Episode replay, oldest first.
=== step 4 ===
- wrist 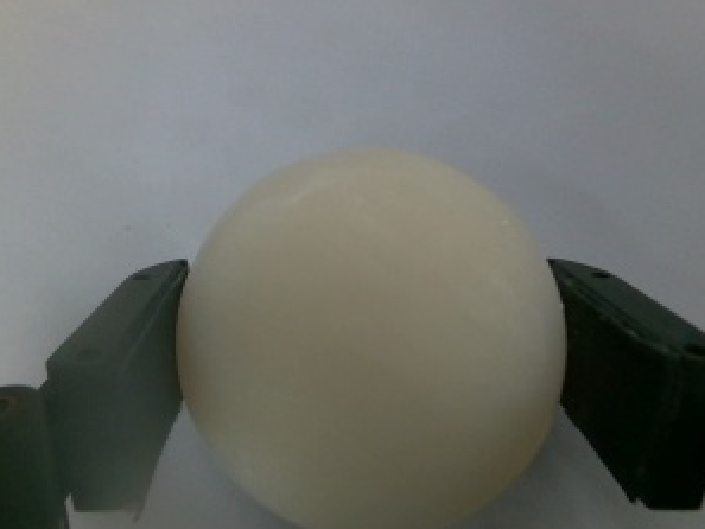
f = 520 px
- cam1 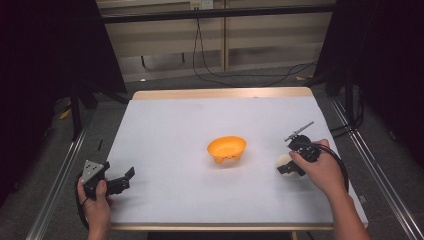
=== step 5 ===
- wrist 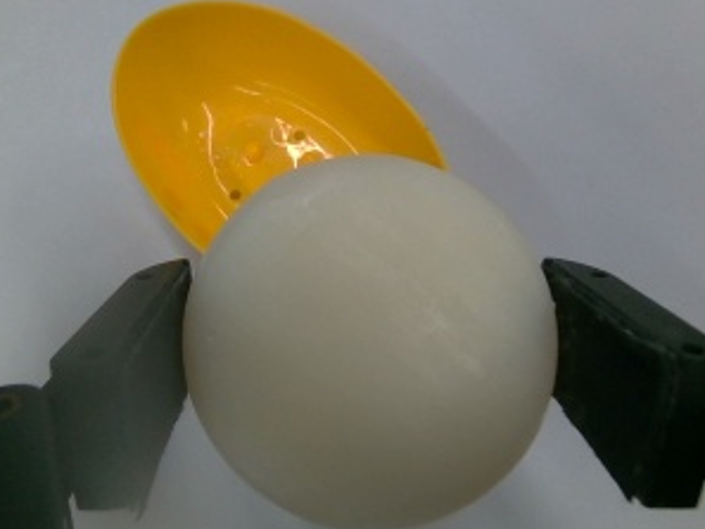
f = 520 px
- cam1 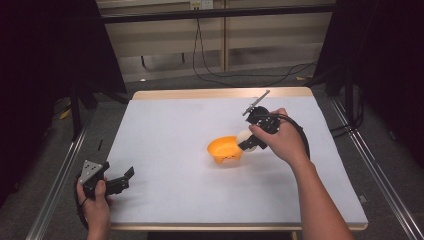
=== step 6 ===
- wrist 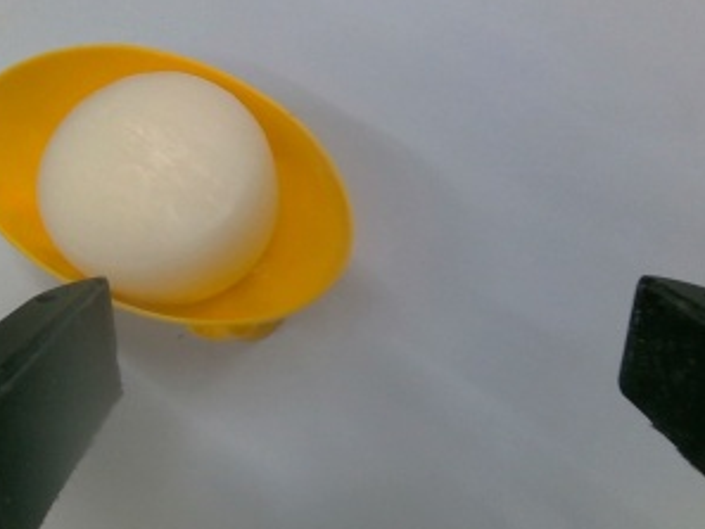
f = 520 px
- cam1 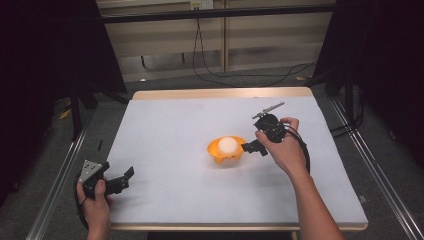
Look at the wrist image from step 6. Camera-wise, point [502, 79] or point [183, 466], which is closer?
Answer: Point [183, 466], by the look of it.
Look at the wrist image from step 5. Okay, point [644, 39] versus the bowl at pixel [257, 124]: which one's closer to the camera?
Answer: The closer one is the bowl at pixel [257, 124].
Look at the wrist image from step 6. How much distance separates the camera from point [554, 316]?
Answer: Looks like 0.183 meters.
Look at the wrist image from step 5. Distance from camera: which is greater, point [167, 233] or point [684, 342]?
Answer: Point [167, 233], by depth.
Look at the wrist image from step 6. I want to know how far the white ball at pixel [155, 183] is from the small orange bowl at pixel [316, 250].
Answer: Straight line: 0.051 meters.
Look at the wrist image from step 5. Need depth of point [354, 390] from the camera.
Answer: Somewhere near 0.070 meters.
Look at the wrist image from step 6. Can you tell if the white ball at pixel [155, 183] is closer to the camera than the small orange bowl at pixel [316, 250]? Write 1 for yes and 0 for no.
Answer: 1
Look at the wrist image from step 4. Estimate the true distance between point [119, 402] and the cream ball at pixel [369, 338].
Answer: Around 0.033 meters.
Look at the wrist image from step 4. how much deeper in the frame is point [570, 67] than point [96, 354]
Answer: The gap is 0.056 meters.
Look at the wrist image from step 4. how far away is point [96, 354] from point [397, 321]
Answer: That's roughly 0.040 meters.
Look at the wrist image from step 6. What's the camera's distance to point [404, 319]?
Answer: Approximately 0.185 meters.
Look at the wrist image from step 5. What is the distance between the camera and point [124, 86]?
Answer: It's about 0.156 meters away.
